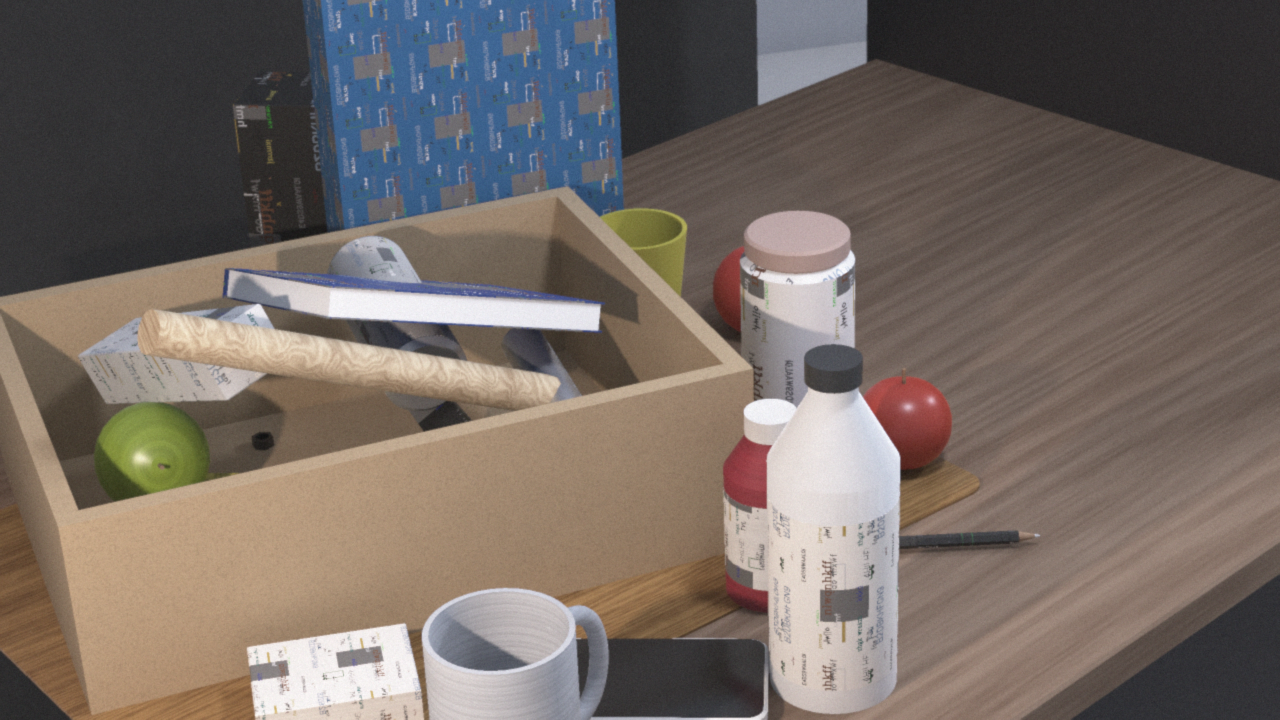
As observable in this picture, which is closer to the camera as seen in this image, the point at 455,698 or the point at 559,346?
the point at 455,698

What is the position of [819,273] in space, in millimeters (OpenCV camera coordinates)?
(112, -54, 1464)

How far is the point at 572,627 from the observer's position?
3.776 feet

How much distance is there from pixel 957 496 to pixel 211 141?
73.4 centimetres

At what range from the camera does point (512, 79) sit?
1567 mm

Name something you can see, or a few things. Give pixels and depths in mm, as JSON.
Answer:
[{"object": "jar", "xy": [794, 297], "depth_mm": 1465}, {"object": "mug", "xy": [508, 644], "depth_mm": 1197}]

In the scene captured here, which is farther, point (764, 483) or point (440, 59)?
point (440, 59)

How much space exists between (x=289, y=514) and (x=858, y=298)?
0.571 meters

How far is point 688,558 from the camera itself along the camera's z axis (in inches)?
54.95

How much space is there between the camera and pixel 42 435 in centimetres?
131.6

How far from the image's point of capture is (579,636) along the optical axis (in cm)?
133.2

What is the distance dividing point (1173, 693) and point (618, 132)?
0.870m

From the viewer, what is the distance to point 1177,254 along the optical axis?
1757 mm

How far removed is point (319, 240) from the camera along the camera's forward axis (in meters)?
1.539

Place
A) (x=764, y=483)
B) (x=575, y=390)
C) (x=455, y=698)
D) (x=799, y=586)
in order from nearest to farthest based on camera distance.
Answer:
(x=455, y=698) < (x=799, y=586) < (x=764, y=483) < (x=575, y=390)

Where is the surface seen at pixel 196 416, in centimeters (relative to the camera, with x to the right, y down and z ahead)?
(-29.4, 3.7, 155.4)

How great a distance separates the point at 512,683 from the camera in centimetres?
112.1

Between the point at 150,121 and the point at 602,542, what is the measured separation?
2.158ft
